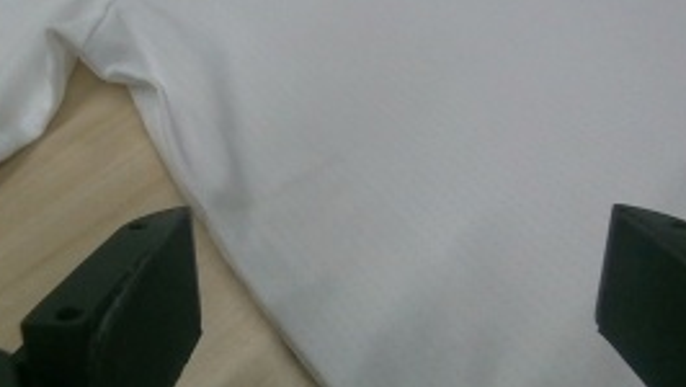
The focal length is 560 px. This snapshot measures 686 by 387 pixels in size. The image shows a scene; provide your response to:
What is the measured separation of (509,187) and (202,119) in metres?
0.094

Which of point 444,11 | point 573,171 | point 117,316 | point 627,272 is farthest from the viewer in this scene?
point 444,11

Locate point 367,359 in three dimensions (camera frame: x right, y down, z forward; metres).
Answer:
(0.006, 0.039, 0.131)

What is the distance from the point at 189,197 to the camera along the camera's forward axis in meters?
0.156

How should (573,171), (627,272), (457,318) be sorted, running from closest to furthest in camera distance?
1. (627,272)
2. (457,318)
3. (573,171)

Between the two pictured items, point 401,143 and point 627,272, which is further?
point 401,143

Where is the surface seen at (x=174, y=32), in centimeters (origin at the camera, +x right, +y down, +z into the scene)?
(-5.8, -5.5, 19.3)

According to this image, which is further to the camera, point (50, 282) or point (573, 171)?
point (573, 171)

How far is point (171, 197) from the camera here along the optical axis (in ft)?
0.514

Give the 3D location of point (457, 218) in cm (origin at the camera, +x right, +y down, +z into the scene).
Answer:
(3.2, 0.7, 15.5)

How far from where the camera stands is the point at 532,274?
0.146 meters

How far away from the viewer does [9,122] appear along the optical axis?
16.4 cm

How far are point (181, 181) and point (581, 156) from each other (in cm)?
11.9

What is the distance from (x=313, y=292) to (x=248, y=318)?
17 millimetres

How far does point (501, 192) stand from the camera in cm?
16.1

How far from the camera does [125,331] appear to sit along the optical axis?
0.071 meters

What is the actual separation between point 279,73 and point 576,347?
0.120m

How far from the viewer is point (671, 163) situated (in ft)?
0.553

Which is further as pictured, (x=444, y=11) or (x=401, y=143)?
(x=444, y=11)

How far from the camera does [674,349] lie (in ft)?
0.261

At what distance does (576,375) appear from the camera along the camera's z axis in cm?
13.1

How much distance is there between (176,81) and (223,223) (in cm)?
5.7

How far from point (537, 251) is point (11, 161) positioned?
151mm
